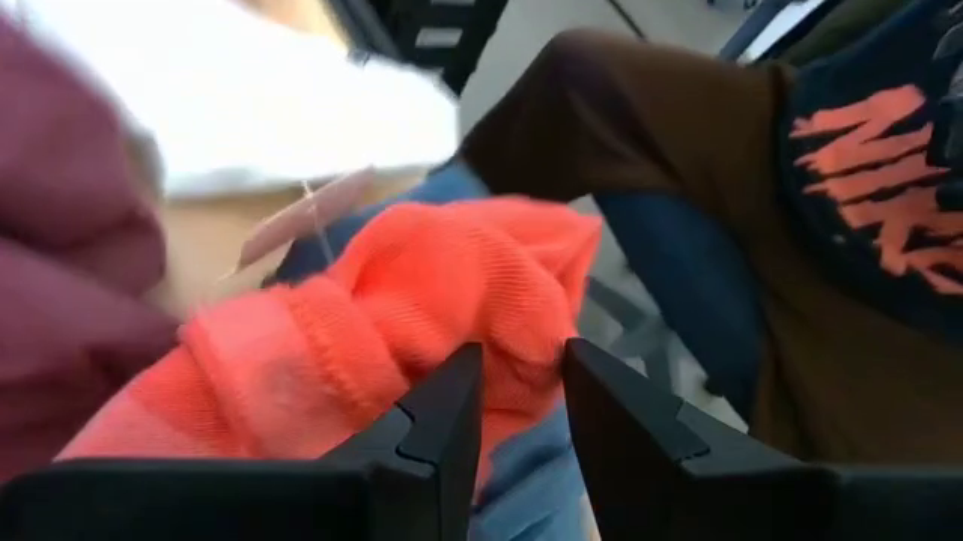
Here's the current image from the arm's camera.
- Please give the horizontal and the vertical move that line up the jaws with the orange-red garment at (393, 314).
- 1.1 inches left, 0.7 inches up
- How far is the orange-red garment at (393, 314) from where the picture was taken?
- About 3.5 inches
